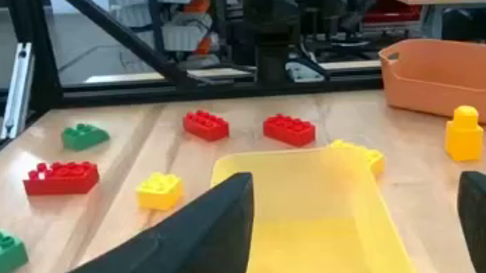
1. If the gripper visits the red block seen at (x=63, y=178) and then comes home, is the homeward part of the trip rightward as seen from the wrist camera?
yes
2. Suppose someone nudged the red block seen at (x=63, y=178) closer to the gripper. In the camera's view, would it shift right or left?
right
